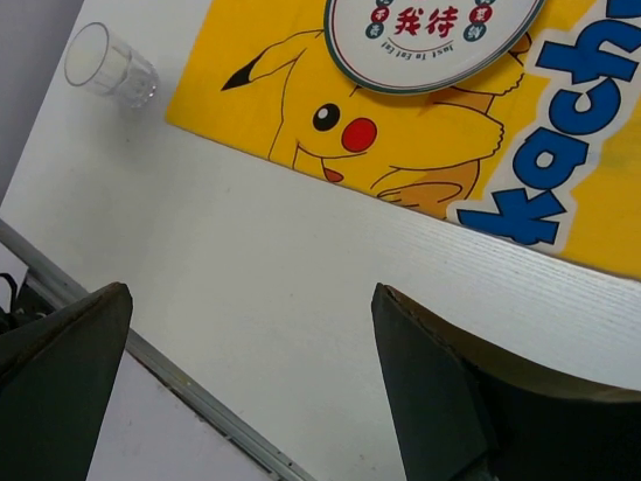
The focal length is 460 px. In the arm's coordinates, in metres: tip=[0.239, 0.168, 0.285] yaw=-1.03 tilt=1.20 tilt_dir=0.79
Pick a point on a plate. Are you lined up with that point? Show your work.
Plate: at (413, 23)
Going straight down, the gripper lands at: (435, 334)
Error right in the picture ≈ 0.005 m (measured in the arm's xy plane; from this camera angle, the point appears left of the landing spot)
Error up in the picture ≈ 0.285 m
Picture right, in the arm's axes = (cos(yaw), sin(yaw)) = (cos(-1.03), sin(-1.03)) = (0.515, -0.857)
Picture up, in the arm's axes = (-sin(yaw), cos(yaw)) = (0.857, 0.515)
Move = error right × picture right + error up × picture up = 0.005 × (0.515, -0.857) + 0.285 × (0.857, 0.515) = (0.247, 0.142) m
Target = tip + move = (0.239, 0.168) + (0.247, 0.142) = (0.486, 0.310) m
Distance to move = √(0.247² + 0.142²) = 0.285 m
Lined up (within 0.02 m)? 0.285 ≥ 0.02, so no
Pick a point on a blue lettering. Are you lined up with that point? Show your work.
Blue lettering: at (520, 220)
Going straight down, the gripper lands at: (435, 334)
Error right in the picture ≈ 0.071 m
Error up in the picture ≈ 0.085 m
Picture right, in the arm's axes = (cos(yaw), sin(yaw)) = (cos(-1.03), sin(-1.03)) = (0.515, -0.857)
Picture up, in the arm's axes = (-sin(yaw), cos(yaw)) = (0.857, 0.515)
Move = error right × picture right + error up × picture up = 0.071 × (0.515, -0.857) + 0.085 × (0.857, 0.515) = (0.109, -0.017) m
Target = tip + move = (0.239, 0.168) + (0.109, -0.017) = (0.348, 0.151) m
Distance to move = √(0.109² + (-0.017)²) = 0.110 m
Lined up (within 0.02 m)? 0.110 ≥ 0.02, so no
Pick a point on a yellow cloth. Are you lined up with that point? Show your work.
Yellow cloth: at (260, 76)
Going straight down, the gripper lands at: (435, 334)
Error right in the picture ≈ -0.167 m
Error up in the picture ≈ 0.288 m
Picture right, in the arm's axes = (cos(yaw), sin(yaw)) = (cos(-1.03), sin(-1.03)) = (0.515, -0.857)
Picture up, in the arm's axes = (-sin(yaw), cos(yaw)) = (0.857, 0.515)
Move = error right × picture right + error up × picture up = -0.167 × (0.515, -0.857) + 0.288 × (0.857, 0.515) = (0.161, 0.291) m
Target = tip + move = (0.239, 0.168) + (0.161, 0.291) = (0.400, 0.459) m
Distance to move = √(0.161² + 0.291²) = 0.333 m
Lined up (within 0.02 m)? 0.333 ≥ 0.02, so no
